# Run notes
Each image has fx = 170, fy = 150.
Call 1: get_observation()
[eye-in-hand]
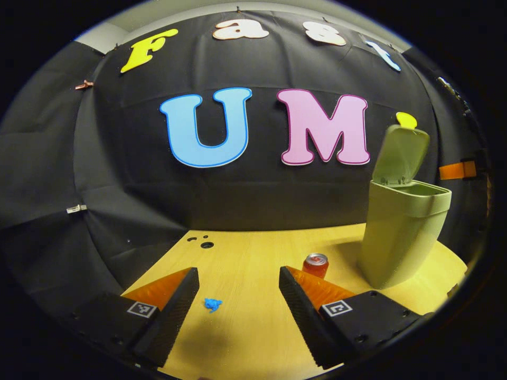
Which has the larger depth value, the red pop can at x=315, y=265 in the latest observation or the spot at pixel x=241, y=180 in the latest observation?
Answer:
The spot at pixel x=241, y=180 in the latest observation.
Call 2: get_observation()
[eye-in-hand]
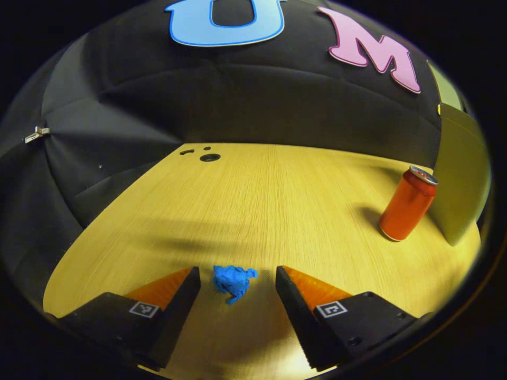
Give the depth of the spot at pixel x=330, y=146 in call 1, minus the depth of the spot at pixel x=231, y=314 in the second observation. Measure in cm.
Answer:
43.4 cm.
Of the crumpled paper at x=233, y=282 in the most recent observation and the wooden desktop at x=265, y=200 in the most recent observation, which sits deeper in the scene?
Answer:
The wooden desktop.
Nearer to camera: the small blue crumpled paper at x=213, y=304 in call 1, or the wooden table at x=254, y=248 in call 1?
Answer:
The small blue crumpled paper.
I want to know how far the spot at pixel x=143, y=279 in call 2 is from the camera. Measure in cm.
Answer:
13.1 cm.
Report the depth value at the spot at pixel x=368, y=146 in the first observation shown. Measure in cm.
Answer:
52.7 cm.
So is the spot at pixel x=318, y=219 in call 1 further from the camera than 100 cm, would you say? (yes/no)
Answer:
No.
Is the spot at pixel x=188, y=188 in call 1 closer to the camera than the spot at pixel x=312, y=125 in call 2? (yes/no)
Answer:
No.
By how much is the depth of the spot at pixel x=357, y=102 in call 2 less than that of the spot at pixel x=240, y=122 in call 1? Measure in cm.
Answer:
18.9 cm.
